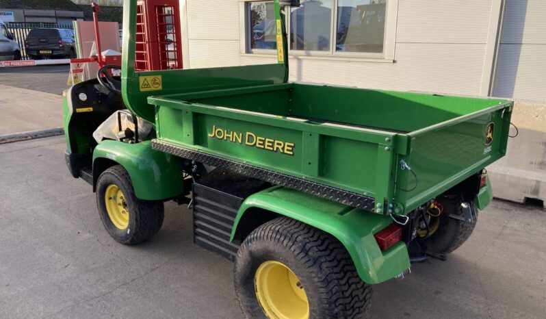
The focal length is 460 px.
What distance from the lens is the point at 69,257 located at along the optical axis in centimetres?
396

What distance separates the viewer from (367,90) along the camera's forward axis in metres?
4.14

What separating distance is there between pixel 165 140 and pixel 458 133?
207 centimetres

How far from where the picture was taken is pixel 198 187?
3402mm

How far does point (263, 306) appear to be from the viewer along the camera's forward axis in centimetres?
294

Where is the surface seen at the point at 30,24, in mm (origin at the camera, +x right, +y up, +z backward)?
(-16477, 9133, -31469)

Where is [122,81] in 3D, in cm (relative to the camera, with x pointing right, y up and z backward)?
(-116, 60, -357)

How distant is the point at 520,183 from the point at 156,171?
3865 millimetres

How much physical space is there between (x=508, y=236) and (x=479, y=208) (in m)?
1.25

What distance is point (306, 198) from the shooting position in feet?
9.07

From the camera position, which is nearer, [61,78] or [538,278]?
[538,278]

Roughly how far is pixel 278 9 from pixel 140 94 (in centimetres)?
162

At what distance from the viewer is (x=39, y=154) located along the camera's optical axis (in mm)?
7055

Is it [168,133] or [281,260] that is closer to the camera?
[281,260]

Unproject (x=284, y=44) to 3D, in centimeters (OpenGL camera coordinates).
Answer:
(11, 114, -459)

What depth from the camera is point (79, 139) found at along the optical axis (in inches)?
197

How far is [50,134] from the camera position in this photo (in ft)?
26.9

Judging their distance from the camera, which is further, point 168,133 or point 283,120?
point 168,133

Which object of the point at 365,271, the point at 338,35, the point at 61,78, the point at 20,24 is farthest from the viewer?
the point at 20,24

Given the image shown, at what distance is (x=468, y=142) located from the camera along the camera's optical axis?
302cm

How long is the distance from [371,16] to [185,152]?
15.3ft

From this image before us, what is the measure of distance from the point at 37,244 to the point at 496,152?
3.97 meters

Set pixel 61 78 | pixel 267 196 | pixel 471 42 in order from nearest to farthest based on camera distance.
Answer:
pixel 267 196, pixel 471 42, pixel 61 78
